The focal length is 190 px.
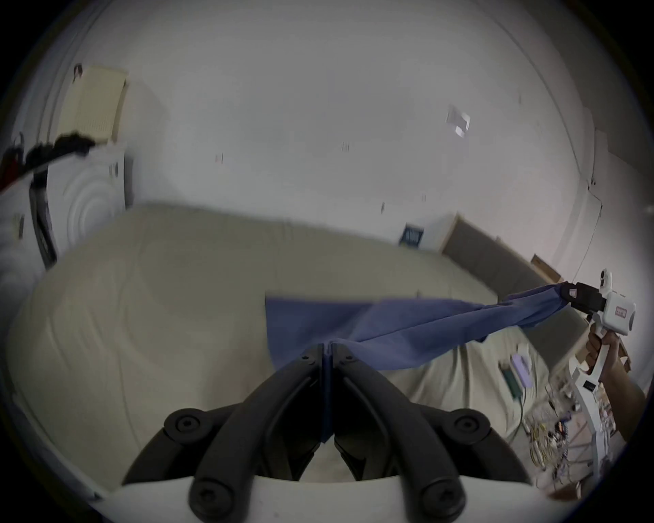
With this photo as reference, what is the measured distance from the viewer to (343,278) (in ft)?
1.58

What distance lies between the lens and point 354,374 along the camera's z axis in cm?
7.4

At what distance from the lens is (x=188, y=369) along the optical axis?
203 millimetres

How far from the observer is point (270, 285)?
0.39 meters

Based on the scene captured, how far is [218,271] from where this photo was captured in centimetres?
37.6

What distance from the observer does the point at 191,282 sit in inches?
12.82

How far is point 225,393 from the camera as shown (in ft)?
0.65

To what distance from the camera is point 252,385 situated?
22.2 cm

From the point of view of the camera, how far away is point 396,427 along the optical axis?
0.139 ft
